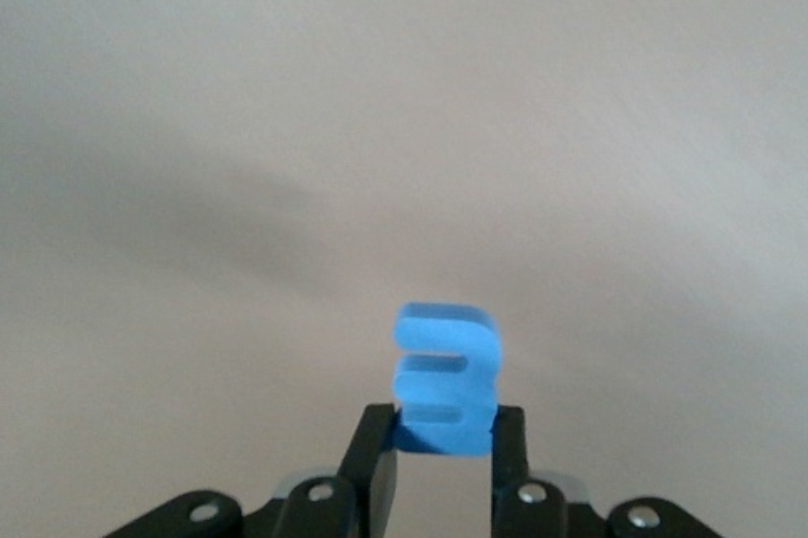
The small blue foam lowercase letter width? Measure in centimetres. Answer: Approximately 2.4 cm.
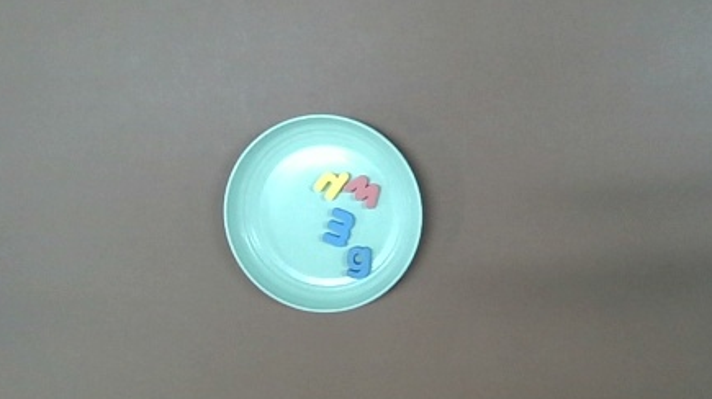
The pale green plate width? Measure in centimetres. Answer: Approximately 20.0 cm.
